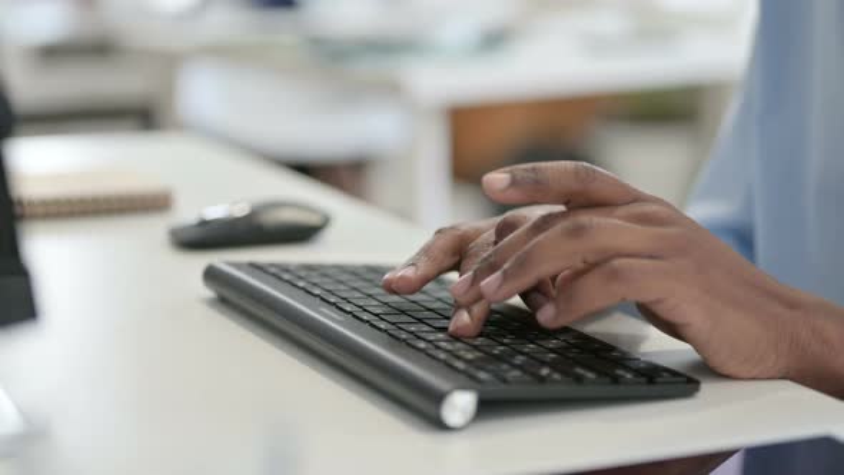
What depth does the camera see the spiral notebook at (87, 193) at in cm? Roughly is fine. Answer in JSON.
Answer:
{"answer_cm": 148}
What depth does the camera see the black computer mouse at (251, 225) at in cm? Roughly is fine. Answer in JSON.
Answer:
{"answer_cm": 136}
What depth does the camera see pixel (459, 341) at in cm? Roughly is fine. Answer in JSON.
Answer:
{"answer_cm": 103}
